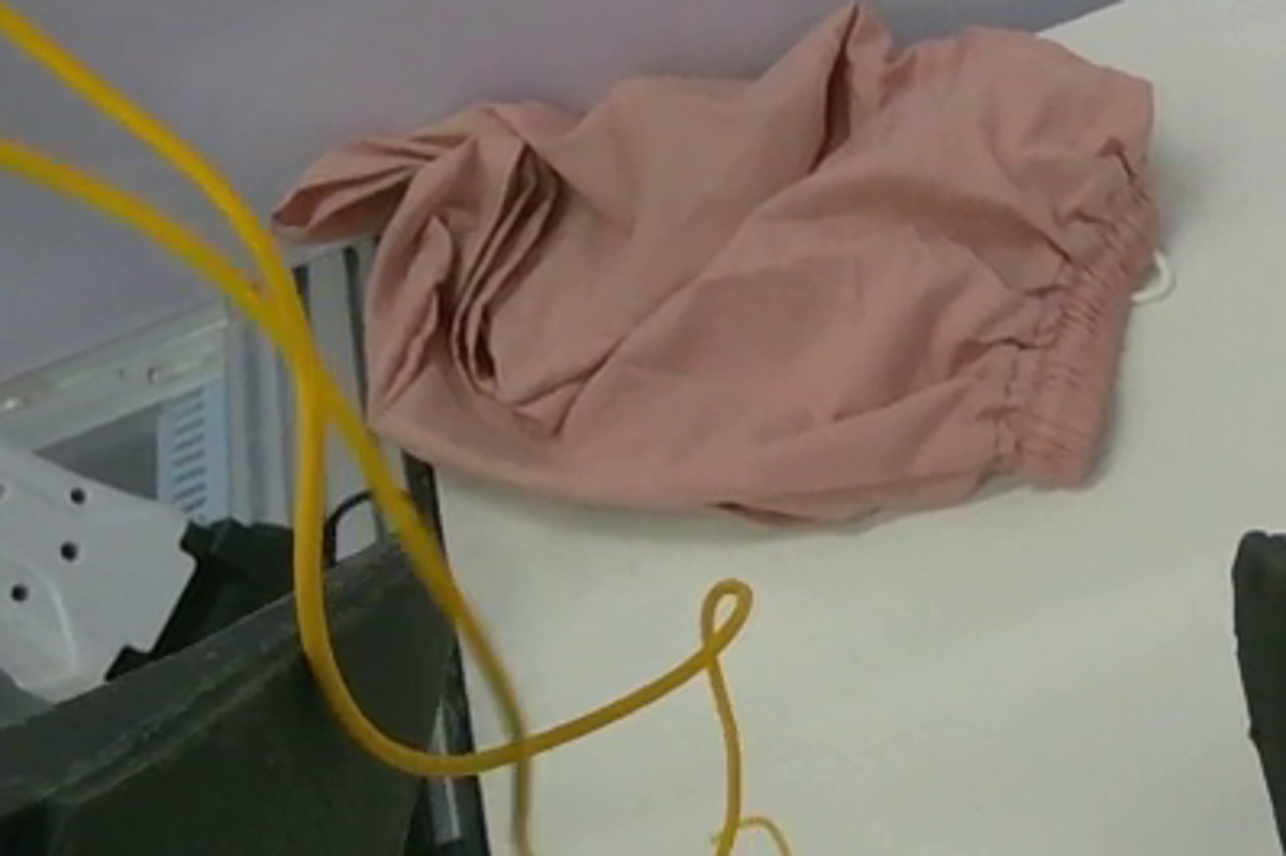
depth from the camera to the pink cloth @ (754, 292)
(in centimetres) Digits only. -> 60.7
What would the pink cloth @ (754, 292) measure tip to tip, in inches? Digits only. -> 14.8
